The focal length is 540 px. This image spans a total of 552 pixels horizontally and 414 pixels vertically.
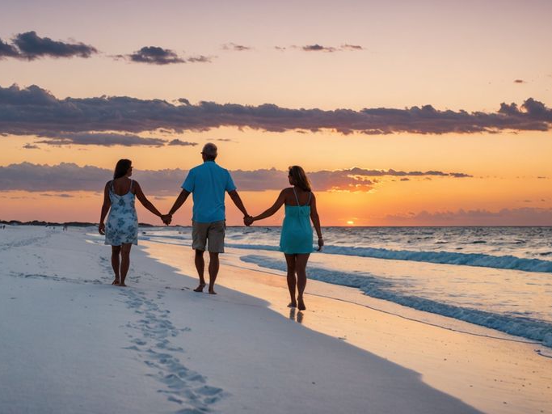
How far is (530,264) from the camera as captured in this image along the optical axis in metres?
23.3

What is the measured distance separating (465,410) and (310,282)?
417 inches

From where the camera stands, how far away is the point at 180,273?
1621 centimetres

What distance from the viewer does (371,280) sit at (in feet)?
51.5

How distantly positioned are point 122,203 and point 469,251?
32384mm

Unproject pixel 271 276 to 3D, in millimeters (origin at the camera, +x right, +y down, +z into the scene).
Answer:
(-142, 2160, 17023)

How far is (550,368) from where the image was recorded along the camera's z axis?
253 inches

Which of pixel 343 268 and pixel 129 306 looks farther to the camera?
pixel 343 268

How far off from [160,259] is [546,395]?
19.1 metres

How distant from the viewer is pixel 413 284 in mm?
15195

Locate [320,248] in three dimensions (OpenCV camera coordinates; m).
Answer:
(0.77, 0.73, 9.65)

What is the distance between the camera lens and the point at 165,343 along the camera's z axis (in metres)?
5.12

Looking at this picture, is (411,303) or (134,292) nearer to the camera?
(134,292)

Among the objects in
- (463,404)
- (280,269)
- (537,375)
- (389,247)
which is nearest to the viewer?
(463,404)

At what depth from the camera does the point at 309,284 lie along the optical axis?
14.3 meters

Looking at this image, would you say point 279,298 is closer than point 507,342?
No

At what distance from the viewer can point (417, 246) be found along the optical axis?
43.6 m

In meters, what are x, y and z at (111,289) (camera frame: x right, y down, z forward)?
(-2.62, 1.31, 8.50)

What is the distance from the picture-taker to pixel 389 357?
19.9ft

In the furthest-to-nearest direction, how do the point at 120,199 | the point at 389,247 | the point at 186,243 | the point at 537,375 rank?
1. the point at 186,243
2. the point at 389,247
3. the point at 120,199
4. the point at 537,375

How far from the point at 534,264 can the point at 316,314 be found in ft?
57.2

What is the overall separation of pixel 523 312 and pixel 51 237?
38762 mm

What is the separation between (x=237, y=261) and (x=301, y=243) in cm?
1515
